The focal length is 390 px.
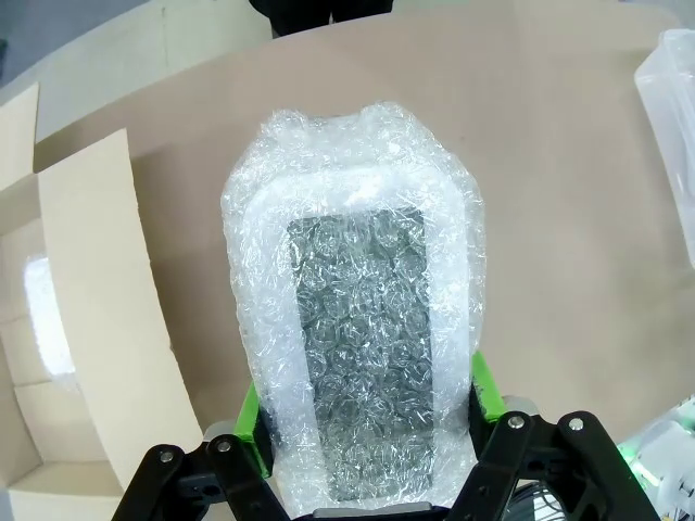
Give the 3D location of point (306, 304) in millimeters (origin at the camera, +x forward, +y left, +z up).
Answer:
(109, 11, -11)

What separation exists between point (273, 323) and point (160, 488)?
0.056 meters

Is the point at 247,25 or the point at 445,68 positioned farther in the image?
the point at 247,25

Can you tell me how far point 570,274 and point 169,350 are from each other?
1.379 ft

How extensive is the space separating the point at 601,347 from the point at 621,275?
0.303 feet

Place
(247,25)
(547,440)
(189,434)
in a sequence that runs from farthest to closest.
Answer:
(247,25)
(189,434)
(547,440)

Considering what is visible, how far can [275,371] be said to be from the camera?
4.45 inches

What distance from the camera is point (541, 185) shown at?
401 mm

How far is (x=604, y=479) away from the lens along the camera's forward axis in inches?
2.72

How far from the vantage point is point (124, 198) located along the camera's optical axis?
301mm

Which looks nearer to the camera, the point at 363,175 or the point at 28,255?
the point at 363,175

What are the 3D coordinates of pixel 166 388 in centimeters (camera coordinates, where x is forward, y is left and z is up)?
(30.1, 15.5, -10.6)

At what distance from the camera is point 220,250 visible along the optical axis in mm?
407

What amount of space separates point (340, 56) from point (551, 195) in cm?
28.7

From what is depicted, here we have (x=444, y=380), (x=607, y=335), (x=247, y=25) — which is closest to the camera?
(x=444, y=380)

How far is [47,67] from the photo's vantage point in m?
1.254

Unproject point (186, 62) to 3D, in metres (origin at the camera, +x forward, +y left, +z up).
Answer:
(1.241, 0.598, 0.748)

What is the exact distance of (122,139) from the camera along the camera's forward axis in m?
0.301

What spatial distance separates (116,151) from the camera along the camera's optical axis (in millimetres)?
301

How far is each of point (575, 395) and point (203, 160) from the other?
514mm

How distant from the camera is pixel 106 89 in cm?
125.0

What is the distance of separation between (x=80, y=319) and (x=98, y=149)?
0.159 m

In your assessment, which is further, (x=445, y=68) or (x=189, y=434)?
(x=445, y=68)
